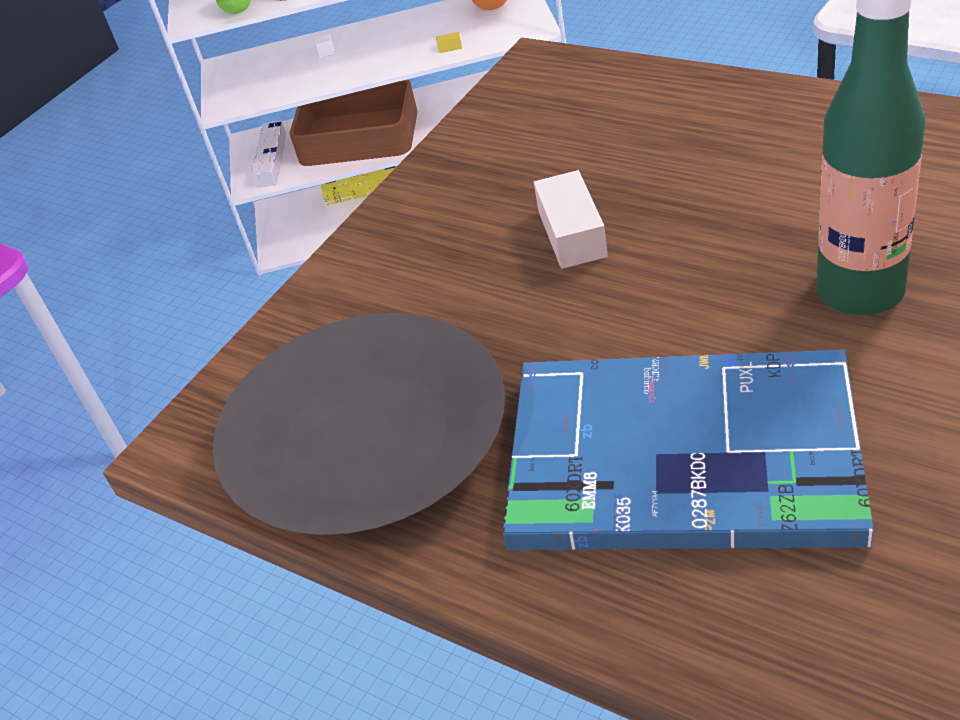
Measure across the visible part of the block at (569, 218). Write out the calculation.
Physical span: about 4.1 cm
Edges: (546, 228), (595, 209)
Span in the image = sqrt((595 - 546)^2 + (228 - 209)^2) = 53 px
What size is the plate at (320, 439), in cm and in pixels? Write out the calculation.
Physical span: about 19.8 cm
Edges: (222, 484), (495, 362)
Span in the image = sqrt((495 - 222)^2 + (484 - 362)^2) = 299 px
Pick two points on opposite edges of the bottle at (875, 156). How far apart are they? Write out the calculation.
Physical span: about 5.8 cm
Edges: (822, 152), (920, 160)
Span in the image = sqrt((920 - 822)^2 + (160 - 152)^2) = 98 px
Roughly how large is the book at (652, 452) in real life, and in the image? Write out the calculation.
Physical span: about 21.1 cm
Edges: (512, 455), (860, 448)
Span in the image = sqrt((860 - 512)^2 + (455 - 448)^2) = 348 px
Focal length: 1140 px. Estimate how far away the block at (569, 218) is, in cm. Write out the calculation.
Depth = focal length * physical span / span in the image = 1140 * 4.1 / 53 = 88.2 cm
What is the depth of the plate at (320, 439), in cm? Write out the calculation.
Depth = focal length * physical span / span in the image = 1140 * 19.8 / 299 = 75.5 cm
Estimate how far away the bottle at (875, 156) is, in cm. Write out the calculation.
Depth = focal length * physical span / span in the image = 1140 * 5.8 / 98 = 67.5 cm
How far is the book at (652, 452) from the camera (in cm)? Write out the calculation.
Depth = focal length * physical span / span in the image = 1140 * 21.1 / 348 = 69.1 cm
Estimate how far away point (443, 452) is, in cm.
74.9
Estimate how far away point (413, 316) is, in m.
0.823
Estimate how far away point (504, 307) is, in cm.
85.1
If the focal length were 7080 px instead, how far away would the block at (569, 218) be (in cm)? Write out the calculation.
Depth = focal length * physical span / span in the image = 7080 * 4.1 / 53 = 547.7 cm
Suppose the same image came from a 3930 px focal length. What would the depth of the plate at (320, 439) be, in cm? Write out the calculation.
Depth = focal length * physical span / span in the image = 3930 * 19.8 / 299 = 260.2 cm
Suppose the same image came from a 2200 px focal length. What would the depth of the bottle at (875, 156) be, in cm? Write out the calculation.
Depth = focal length * physical span / span in the image = 2200 * 5.8 / 98 = 130.2 cm
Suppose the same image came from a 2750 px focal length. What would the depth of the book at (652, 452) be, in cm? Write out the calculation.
Depth = focal length * physical span / span in the image = 2750 * 21.1 / 348 = 166.7 cm
